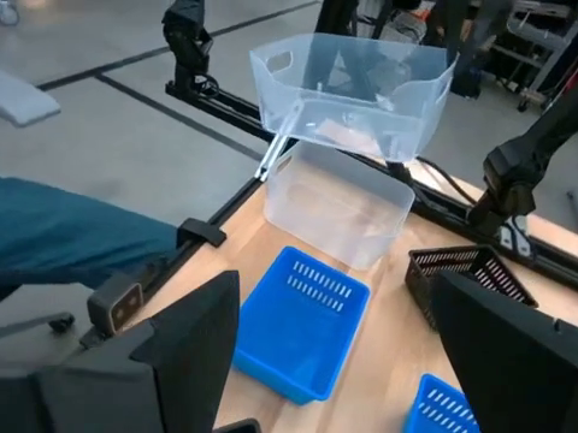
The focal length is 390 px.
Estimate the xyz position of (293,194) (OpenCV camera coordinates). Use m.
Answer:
(0.007, -0.034, 0.595)

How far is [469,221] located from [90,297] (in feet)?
1.84

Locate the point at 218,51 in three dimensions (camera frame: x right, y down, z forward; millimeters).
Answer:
(-519, -1224, 2897)

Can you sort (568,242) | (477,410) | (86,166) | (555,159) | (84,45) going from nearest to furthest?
(477,410)
(568,242)
(86,166)
(84,45)
(555,159)

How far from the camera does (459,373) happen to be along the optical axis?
0.295 ft

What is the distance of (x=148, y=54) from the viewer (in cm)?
265.6

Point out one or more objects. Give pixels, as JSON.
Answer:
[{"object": "clear basket", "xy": [351, 73]}]

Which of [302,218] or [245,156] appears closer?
[302,218]

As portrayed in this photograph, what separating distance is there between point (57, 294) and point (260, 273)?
1.05 m

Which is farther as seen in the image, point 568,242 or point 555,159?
point 555,159

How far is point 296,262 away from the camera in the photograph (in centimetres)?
46.0

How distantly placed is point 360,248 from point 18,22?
3052 mm

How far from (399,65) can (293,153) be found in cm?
19.6

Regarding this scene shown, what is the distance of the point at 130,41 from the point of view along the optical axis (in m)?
2.74

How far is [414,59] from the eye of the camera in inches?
17.16

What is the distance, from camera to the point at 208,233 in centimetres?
50.8

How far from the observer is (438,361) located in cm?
45.5

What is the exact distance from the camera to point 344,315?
1.486 ft
